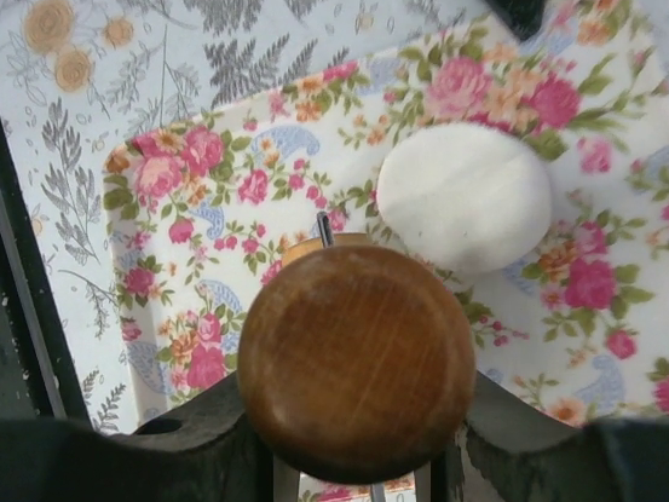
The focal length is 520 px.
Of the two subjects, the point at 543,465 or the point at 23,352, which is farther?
the point at 23,352

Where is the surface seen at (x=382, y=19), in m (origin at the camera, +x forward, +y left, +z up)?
(0.290, -0.027, 0.128)

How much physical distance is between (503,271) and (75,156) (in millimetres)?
267

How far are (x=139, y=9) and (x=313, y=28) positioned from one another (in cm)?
11.9

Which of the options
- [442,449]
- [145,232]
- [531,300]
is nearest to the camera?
[442,449]

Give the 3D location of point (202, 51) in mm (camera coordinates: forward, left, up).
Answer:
(320, 79, 120)

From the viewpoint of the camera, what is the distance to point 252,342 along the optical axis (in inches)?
3.04

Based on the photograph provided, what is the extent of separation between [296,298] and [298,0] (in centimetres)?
27.5

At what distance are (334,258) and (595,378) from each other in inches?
8.07

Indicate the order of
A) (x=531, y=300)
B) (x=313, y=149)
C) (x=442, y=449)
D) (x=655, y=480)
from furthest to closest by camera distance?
(x=313, y=149) → (x=531, y=300) → (x=442, y=449) → (x=655, y=480)

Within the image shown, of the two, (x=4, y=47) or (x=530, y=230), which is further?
(x=4, y=47)

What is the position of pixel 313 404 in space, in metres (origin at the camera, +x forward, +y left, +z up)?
(0.072, 0.003, -0.021)

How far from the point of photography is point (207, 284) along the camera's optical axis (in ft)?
0.97

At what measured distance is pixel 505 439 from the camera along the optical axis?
0.219 feet

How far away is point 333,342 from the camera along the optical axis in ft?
0.24

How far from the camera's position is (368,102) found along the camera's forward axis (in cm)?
28.3

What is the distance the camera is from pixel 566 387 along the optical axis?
23.7cm

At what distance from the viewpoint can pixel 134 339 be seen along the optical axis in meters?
0.31

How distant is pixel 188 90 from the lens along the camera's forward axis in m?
0.32

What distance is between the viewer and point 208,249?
0.30 metres

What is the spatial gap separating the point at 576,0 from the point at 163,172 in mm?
243

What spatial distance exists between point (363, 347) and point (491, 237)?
195 millimetres

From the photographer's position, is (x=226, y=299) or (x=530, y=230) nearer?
(x=530, y=230)
